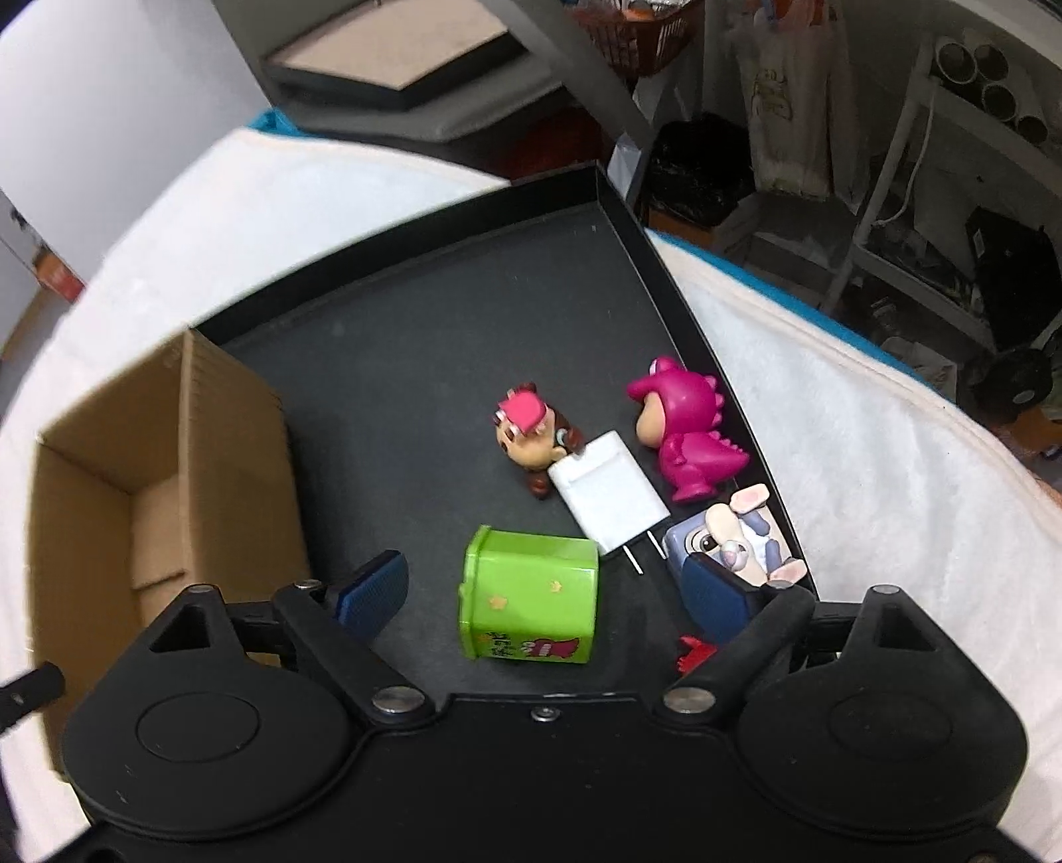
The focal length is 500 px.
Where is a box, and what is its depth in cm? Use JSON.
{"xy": [133, 465], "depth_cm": 23.5}
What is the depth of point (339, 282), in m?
0.29
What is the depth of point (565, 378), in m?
0.26
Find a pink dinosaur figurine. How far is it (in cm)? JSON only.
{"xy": [687, 432], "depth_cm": 20.9}
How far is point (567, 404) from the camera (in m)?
0.25
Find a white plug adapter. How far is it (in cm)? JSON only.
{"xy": [611, 495], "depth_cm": 21.0}
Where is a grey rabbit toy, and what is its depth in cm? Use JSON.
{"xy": [737, 538], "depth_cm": 17.7}
